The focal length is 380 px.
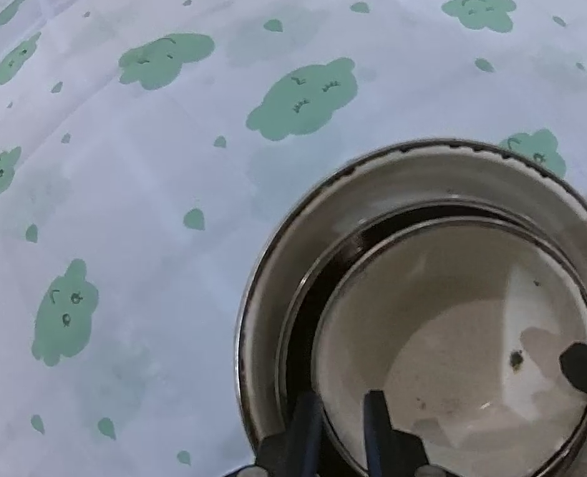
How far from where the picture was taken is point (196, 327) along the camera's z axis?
0.614 feet

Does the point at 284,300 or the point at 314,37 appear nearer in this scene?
the point at 284,300

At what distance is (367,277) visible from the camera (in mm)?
128

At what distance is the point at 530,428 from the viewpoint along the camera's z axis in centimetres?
12.1

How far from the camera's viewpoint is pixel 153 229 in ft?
0.66

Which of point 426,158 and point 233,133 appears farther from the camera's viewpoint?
point 233,133

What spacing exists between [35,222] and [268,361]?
0.637 ft

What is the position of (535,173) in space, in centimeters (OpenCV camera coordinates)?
(9.1, -2.9, 12.4)

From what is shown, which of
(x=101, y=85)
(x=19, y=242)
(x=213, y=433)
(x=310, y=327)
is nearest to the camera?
(x=310, y=327)

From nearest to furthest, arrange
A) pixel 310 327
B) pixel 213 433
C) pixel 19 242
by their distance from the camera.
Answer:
pixel 310 327, pixel 213 433, pixel 19 242

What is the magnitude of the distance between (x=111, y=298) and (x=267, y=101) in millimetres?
141

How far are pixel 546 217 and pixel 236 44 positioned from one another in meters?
0.21

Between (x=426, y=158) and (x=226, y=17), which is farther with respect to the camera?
(x=226, y=17)

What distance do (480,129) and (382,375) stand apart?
15.4 cm

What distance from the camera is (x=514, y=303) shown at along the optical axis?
0.13 metres

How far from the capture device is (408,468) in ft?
0.24

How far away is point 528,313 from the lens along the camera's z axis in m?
0.13

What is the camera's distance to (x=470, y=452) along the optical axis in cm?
12.7

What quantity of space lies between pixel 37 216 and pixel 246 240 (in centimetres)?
14.8

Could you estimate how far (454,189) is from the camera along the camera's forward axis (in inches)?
5.26

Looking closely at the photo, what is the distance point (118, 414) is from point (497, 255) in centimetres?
20.3

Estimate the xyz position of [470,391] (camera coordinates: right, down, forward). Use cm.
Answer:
(7.3, 6.2, 13.7)

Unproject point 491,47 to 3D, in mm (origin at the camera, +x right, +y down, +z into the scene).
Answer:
(128, -139, 214)
